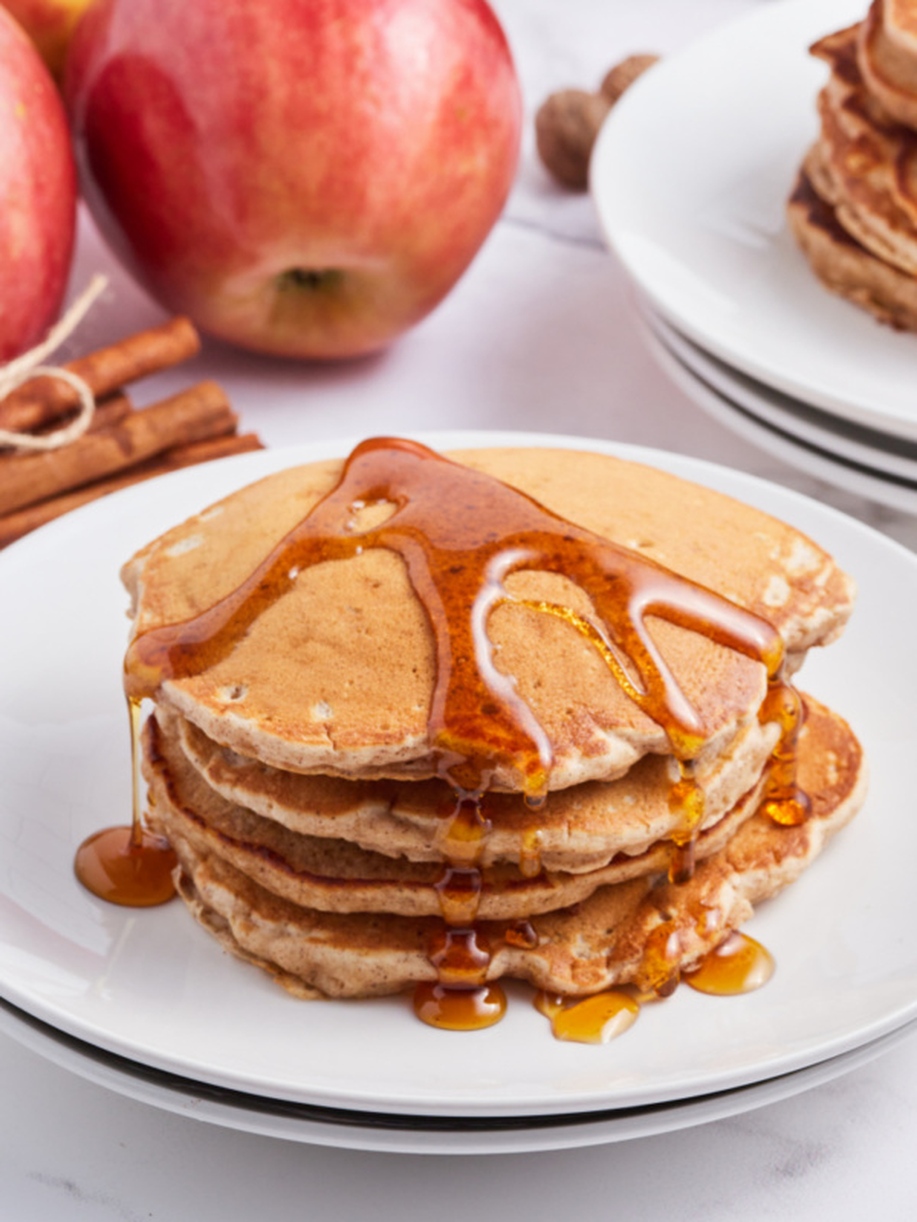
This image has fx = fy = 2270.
### Depth estimate for the point at (14, 469), please. Use inches. Tell me briefly.
17.5 in or so.

### quick check: the whole nutmeg at (569, 133) or the stack of pancakes at (369, 779) closer to cam? Tell me briefly.
the stack of pancakes

### Given the point at (23, 433) and the golden brown pancake at (381, 633), return the one closer to the camera. Tell me briefly.
Closer: the golden brown pancake at (381, 633)

### Find the real distance, not the image one, between the golden brown pancake at (381, 633) and the whole nutmeg at (569, 133). Use inches. Tell me briefly.
About 11.6 in.

### Which is the more faraway one, the point at (11, 1007) or the point at (329, 402)? Answer in a sentence.
The point at (329, 402) sits farther back.

### I'd like to know the distance between the point at (14, 469) and the stack of pancakes at (369, 779). Use inches. Answer in a sentence.
I get 6.0 in.

### What is the direct line distance between the point at (23, 433) and the point at (11, 1007) (inches)? Tell me briefly.
roughly 6.8 in

